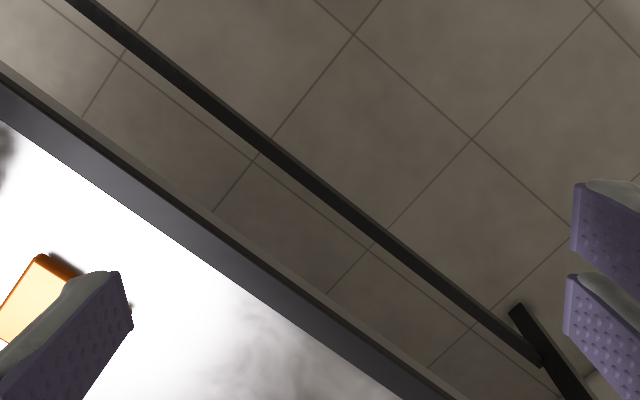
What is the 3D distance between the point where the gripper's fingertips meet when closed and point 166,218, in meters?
0.244

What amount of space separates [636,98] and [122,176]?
1.261 meters

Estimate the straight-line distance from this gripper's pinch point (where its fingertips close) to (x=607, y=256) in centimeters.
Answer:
6.4

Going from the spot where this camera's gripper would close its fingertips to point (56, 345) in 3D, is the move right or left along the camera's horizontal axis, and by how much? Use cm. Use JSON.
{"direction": "left", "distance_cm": 6.2}

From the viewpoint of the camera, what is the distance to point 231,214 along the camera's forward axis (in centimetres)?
126.4

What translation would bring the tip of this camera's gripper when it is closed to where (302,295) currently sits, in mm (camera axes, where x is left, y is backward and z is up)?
(20, -234, -52)

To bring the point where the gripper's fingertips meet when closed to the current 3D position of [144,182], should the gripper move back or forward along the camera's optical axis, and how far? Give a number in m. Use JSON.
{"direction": "forward", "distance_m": 0.205}

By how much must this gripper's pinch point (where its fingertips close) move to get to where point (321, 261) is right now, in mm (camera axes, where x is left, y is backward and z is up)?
(2, -1181, -151)

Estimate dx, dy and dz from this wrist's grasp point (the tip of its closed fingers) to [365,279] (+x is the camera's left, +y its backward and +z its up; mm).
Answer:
(-123, -1199, -204)

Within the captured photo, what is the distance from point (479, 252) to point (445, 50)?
0.553m

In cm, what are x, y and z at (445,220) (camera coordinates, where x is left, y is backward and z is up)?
(-34.0, -126.6, -5.6)

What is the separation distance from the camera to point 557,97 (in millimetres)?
1157

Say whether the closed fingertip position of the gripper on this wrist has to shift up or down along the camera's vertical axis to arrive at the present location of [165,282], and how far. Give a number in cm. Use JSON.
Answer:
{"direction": "down", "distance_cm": 4.4}

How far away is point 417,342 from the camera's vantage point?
1396 mm

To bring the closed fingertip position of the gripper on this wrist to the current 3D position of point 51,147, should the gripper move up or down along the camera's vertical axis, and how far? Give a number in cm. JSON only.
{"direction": "up", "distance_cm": 5.8}

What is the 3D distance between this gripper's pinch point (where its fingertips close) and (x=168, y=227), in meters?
0.245

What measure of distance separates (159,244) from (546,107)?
109.1 centimetres

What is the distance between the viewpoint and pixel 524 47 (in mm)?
1118

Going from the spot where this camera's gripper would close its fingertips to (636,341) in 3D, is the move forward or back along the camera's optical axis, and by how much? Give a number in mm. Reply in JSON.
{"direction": "back", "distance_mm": 28}

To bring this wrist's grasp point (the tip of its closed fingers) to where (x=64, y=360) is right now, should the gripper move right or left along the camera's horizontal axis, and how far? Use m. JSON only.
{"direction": "left", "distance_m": 0.061}
